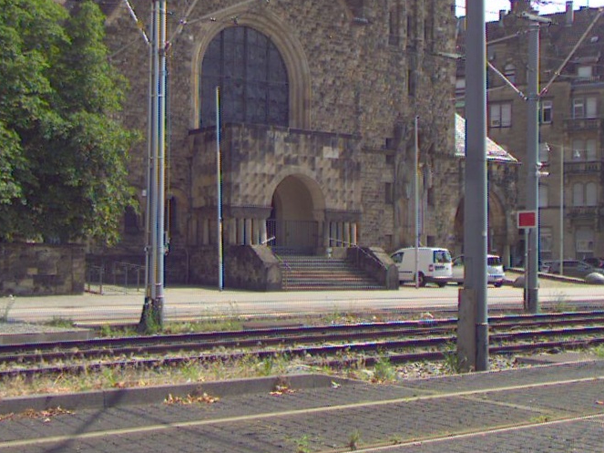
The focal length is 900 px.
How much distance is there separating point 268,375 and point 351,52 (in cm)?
3981

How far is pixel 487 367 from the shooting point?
10.6 metres

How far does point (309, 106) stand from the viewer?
45.7 m

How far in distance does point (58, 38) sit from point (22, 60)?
3511 millimetres

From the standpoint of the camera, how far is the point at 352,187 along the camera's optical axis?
42648 mm

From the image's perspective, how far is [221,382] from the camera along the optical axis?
877 cm

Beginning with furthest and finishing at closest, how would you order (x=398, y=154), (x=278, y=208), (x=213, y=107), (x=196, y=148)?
(x=398, y=154) > (x=278, y=208) > (x=196, y=148) > (x=213, y=107)

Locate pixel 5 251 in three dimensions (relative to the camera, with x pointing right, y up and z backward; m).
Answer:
(-9.91, -0.79, -29.06)

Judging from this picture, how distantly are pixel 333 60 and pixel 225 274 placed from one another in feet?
46.3

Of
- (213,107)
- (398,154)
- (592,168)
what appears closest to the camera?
(213,107)

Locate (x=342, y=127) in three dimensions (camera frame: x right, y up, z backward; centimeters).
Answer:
(200, 495, -4704)

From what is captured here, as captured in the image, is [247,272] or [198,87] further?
[198,87]

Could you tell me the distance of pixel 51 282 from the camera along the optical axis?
30141 millimetres

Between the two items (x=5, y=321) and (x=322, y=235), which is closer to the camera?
(x=5, y=321)

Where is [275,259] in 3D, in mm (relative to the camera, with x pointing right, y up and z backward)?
(-1133, -1267, -36513)

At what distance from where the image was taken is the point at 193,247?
40.2 metres

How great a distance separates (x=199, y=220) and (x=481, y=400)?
3250cm

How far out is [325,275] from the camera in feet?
126

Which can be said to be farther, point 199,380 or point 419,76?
point 419,76

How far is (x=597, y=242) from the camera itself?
259 feet

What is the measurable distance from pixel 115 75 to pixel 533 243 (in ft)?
170

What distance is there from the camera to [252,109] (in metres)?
44.4

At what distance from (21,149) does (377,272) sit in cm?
1644
